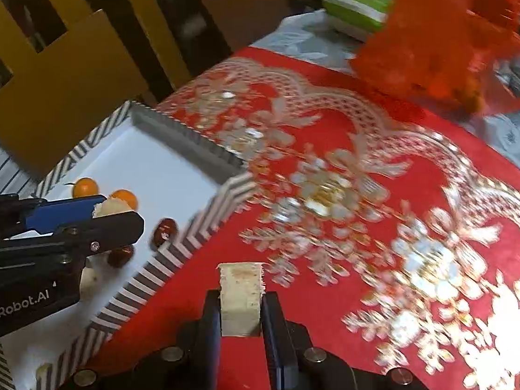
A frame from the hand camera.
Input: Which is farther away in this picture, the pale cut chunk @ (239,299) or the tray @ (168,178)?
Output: the tray
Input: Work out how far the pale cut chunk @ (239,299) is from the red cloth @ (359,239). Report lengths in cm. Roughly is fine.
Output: 14 cm
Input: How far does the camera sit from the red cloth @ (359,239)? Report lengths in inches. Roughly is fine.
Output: 8 in
